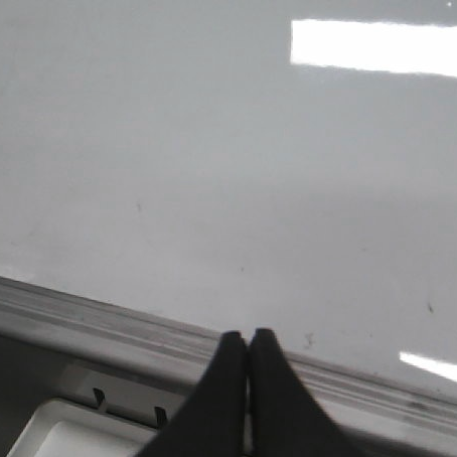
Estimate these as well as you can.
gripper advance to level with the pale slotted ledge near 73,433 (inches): 5.6
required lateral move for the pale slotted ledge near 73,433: left
